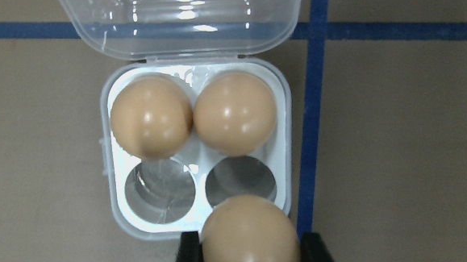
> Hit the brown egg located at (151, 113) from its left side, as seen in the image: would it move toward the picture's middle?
yes
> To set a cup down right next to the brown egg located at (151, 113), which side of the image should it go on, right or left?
left
